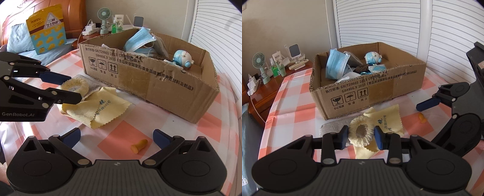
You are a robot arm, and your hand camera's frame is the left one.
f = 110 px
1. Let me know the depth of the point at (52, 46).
The point at (52, 46) sits about 598 mm away.
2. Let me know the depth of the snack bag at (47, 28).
The snack bag at (47, 28) sits about 494 mm away.
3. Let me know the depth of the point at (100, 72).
The point at (100, 72) sits about 211 mm away.
